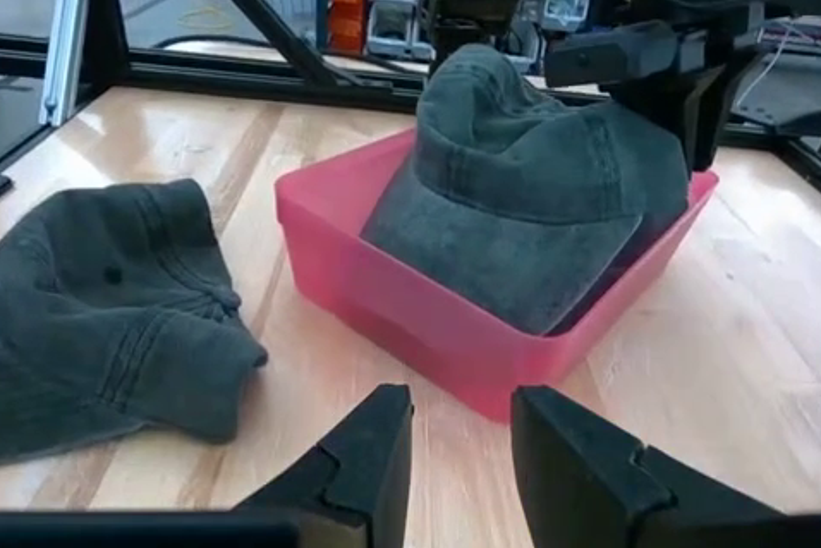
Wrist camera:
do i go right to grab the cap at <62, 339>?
no
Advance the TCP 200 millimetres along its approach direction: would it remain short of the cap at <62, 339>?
no
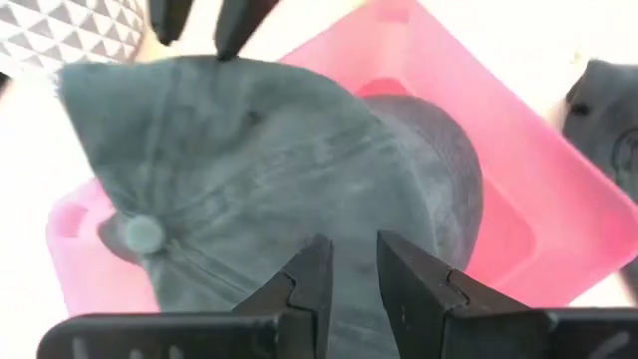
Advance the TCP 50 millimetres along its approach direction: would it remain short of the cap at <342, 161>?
no
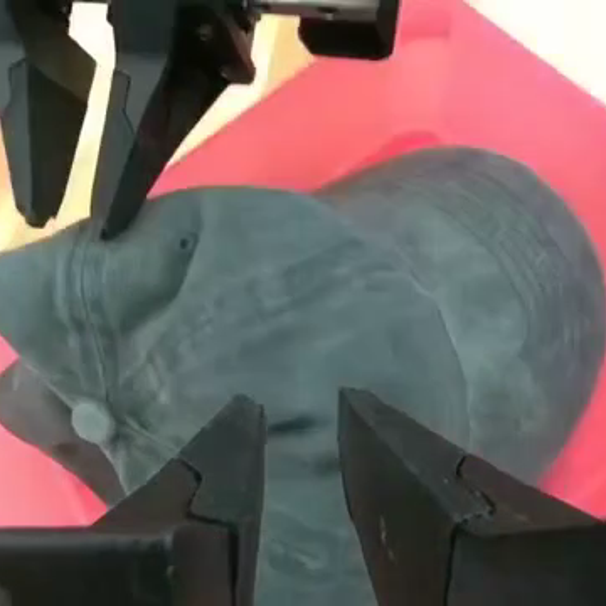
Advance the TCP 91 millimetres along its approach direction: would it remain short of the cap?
no
